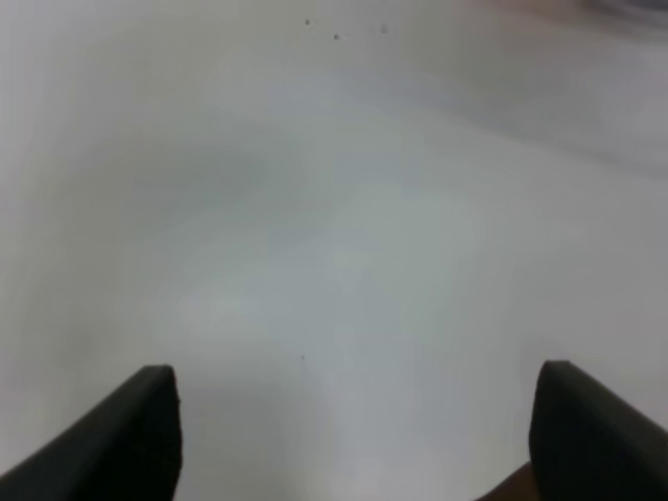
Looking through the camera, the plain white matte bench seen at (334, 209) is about 366 millimeters away.
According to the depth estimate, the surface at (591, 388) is 108 millimeters from the camera.
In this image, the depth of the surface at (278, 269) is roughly 351 millimeters.
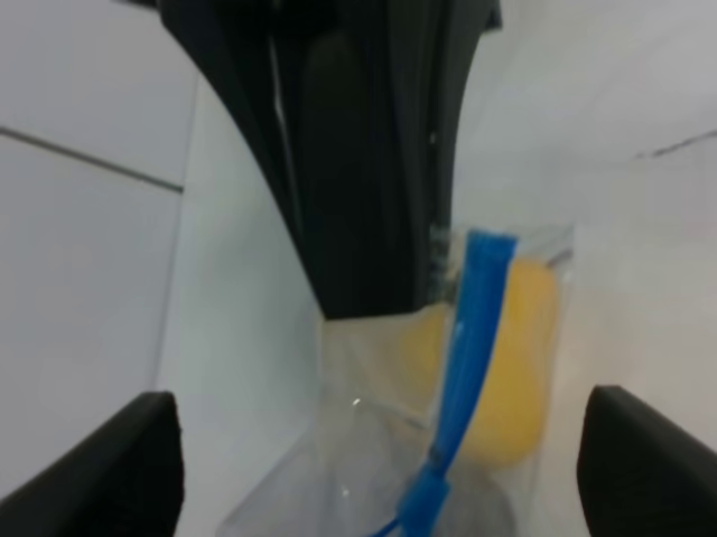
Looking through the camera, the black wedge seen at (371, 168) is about 126 millimeters away.
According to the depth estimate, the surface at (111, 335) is 490 millimeters from the camera.
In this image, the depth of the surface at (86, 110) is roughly 501 millimeters.
